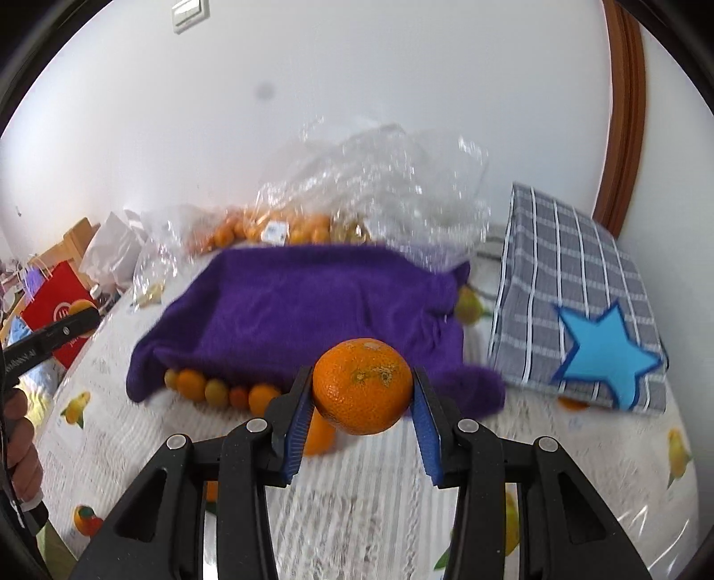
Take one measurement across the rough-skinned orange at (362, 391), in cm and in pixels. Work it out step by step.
Actual size: about 3.9 cm
Opposite edges: (359, 338), (365, 435)
Apparent size = sqrt((365 - 359)^2 + (435 - 338)^2) = 97 px
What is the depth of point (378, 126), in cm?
39.9
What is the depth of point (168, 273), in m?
0.402
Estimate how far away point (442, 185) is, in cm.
31.5
